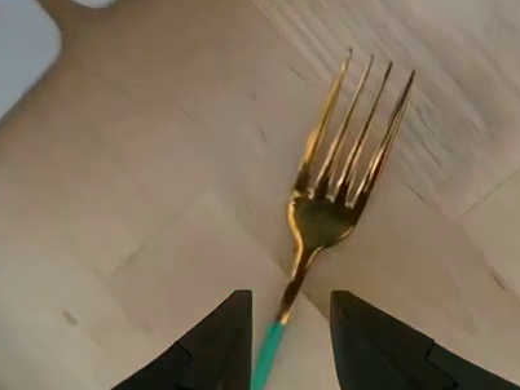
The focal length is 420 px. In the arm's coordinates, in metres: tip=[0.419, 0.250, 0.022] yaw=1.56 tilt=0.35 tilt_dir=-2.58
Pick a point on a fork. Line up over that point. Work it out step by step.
Fork: pixel (324, 222)
Spot straight below the gripper: (303, 296)
Gap right in the picture: about 0.006 m
Gap up in the picture: about 0.021 m
Picture right, in the arm's axes = (cos(yaw), sin(yaw)) = (cos(1.56), sin(1.56)) = (0.011, 1.000)
Picture up, in the arm's axes = (-sin(yaw), cos(yaw)) = (-1.000, 0.011)
Move = gap right * picture right + gap up * picture up = 0.006 * (0.011, 1.000) + 0.021 * (-1.000, 0.011) = (-0.021, 0.006) m
New position = tip + move = (0.419, 0.250) + (-0.021, 0.006) = (0.398, 0.256) m
Length of the move = sqrt((-0.021)^2 + 0.006^2) = 0.022 m
Lined up before the move (within 0.02 m)? 0.022 >= 0.02, so no
